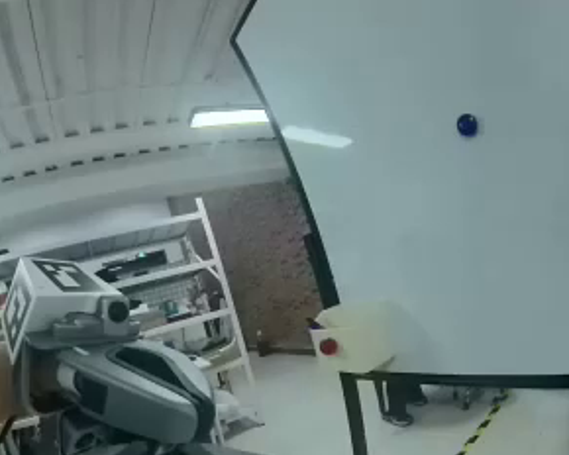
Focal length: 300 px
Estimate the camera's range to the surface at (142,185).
Depth: 246.6 cm.

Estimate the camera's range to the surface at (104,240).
Depth: 185.2 cm.

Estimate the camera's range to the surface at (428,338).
Depth: 48.4 cm.

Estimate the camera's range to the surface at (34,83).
Depth: 139.2 cm.

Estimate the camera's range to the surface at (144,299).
Depth: 185.9 cm.

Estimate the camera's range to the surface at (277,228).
Depth: 354.7 cm.

